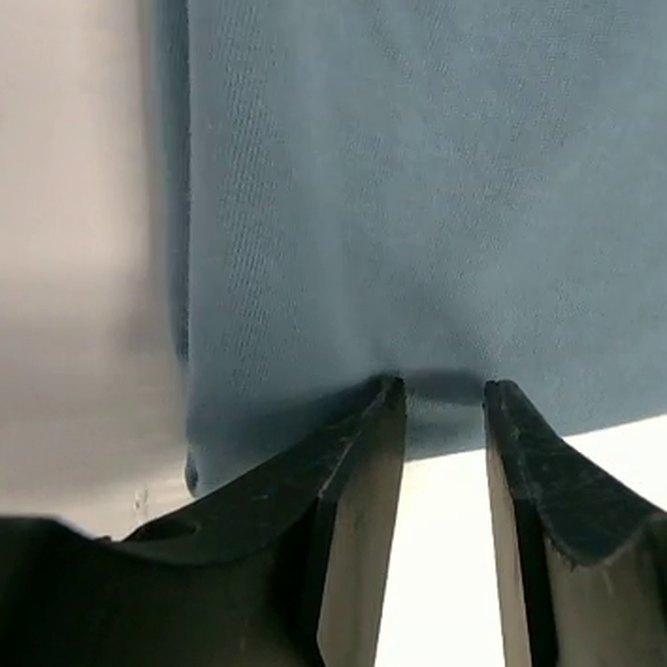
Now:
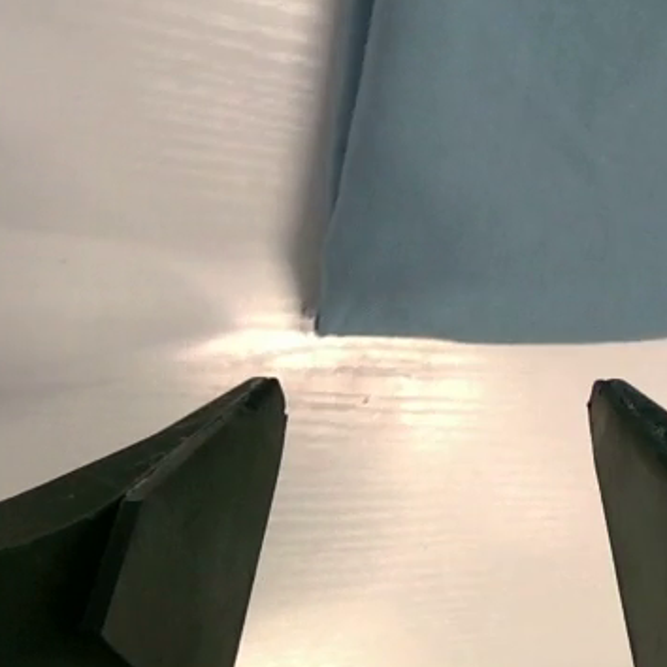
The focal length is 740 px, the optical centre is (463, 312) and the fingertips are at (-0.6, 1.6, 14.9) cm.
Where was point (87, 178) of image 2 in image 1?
out of view
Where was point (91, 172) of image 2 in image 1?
out of view
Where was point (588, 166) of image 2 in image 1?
[512, 249]
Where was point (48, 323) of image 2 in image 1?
out of view
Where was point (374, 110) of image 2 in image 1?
[213, 225]
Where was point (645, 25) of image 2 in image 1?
[581, 65]
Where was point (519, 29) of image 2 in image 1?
[399, 97]
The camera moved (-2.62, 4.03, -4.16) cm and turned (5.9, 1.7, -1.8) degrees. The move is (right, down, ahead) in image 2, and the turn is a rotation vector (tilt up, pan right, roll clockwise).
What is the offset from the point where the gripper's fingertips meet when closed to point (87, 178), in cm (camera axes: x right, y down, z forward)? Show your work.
In image 1: out of view, so can't triangulate
Depth by eye ≈ 14.0 cm
Right of the camera = (x − centre x) × depth ÷ focal length = (87 − 463) × 14.0 ÷ 740 = -7.1 cm
Down from the camera = (y − centre y) × depth ÷ focal length = (178 − 312) × 14.0 ÷ 740 = -2.5 cm
Offset = (right, down, depth) − fingertips = (-7.1, -2.5, 14.0) − (-0.6, 1.6, 14.9) = (-6.5, -4.1, -0.9) cm
Between the fingers? no
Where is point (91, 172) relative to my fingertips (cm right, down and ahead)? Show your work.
In image 1: out of view, so can't triangulate
Depth by eye ≈ 14.0 cm
Right of the camera = (x − centre x) × depth ÷ focal length = (91 − 463) × 14.0 ÷ 740 = -7.0 cm
Down from the camera = (y − centre y) × depth ÷ focal length = (172 − 312) × 14.0 ÷ 740 = -2.6 cm
Offset = (right, down, depth) − fingertips = (-7.0, -2.6, 14.0) − (-0.6, 1.6, 14.9) = (-6.4, -4.2, -0.9) cm
Between the fingers? no
